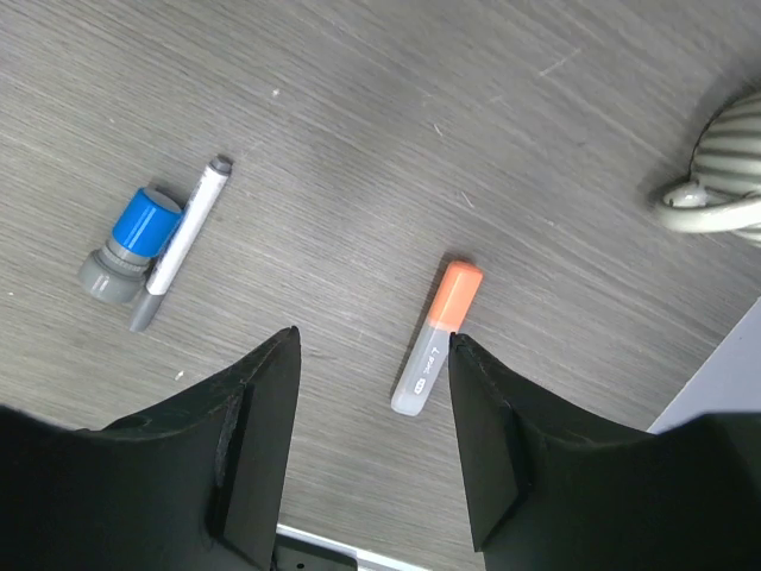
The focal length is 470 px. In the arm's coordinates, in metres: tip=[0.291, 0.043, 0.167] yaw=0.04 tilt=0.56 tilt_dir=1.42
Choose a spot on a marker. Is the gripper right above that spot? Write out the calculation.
Marker: pixel (460, 282)
Spot straight below the gripper: (348, 234)
Offset right in the picture ~ 0.070 m
Offset up in the picture ~ -0.028 m
Picture right, in the arm's axes = (cos(yaw), sin(yaw)) = (cos(0.04), sin(0.04)) = (0.999, 0.040)
Picture up, in the arm's axes = (-sin(yaw), cos(yaw)) = (-0.040, 0.999)
Move = offset right * picture right + offset up * picture up = 0.070 * (0.999, 0.040) + (-0.028) * (-0.040, 0.999) = (0.071, -0.025) m
Target = tip + move = (0.291, 0.043) + (0.071, -0.025) = (0.362, 0.018) m
Length of the move = sqrt(0.071**2 + (-0.025)**2) = 0.075 m
Lined up (within 0.02 m)? 0.075 >= 0.02, so no
